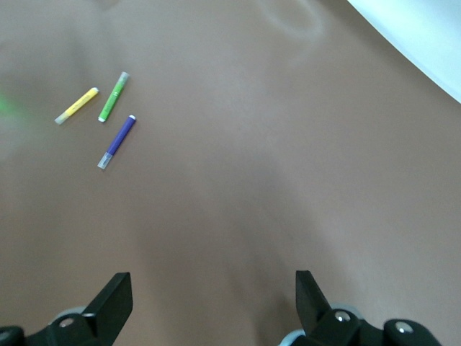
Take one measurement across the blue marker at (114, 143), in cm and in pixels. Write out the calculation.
Actual size ≈ 13.1 cm
Edge pixels: (100, 167), (133, 116)
Size in the image = √((133 − 100)² + (167 − 116)²) = 61 px
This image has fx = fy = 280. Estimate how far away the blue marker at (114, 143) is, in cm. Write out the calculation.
Depth = focal length × actual size / size in the image = 280 × 13.1 / 61 = 60.1 cm
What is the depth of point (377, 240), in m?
0.387
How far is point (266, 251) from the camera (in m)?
0.431
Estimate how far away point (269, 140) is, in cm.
49.2
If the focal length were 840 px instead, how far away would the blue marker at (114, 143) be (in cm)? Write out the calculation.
Depth = focal length × actual size / size in the image = 840 × 13.1 / 61 = 180.4 cm
